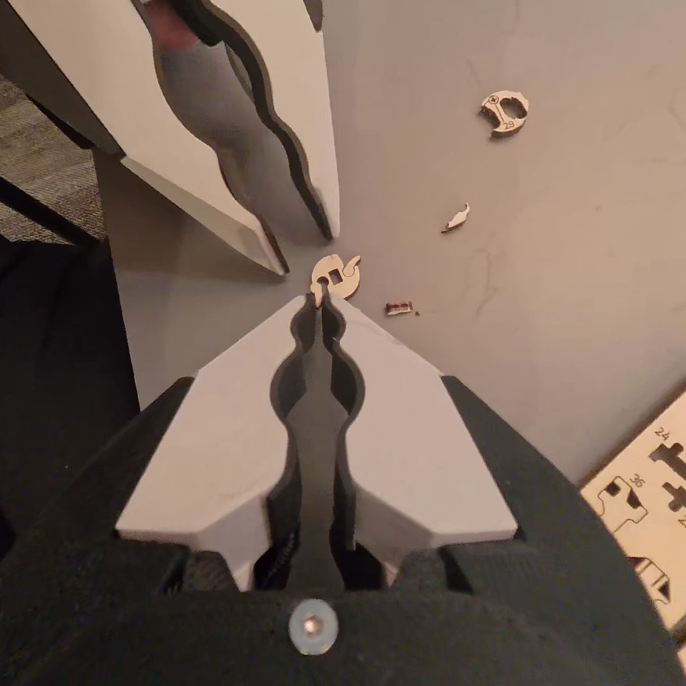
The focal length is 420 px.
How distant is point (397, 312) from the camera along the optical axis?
15.6 centimetres

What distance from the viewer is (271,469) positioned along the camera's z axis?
73mm

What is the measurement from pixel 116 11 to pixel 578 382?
173 mm

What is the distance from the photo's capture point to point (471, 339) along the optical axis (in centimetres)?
15.4

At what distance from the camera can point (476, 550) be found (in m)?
0.063

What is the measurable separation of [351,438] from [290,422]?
0.078 meters

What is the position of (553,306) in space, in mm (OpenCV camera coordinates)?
(74, -13, 153)

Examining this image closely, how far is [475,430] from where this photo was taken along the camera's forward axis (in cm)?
8.3

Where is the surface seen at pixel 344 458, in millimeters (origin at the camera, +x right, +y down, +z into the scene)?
(0, 21, 76)

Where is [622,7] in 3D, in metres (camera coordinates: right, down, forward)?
(0.111, -0.134, 0.173)

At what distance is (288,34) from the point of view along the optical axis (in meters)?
0.118

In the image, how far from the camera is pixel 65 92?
0.103m

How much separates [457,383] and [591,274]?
0.303 feet

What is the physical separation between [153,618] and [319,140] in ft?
0.433

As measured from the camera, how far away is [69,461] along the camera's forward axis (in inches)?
6.25

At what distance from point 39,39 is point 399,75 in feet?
0.432

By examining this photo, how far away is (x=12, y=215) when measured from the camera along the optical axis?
3.193ft
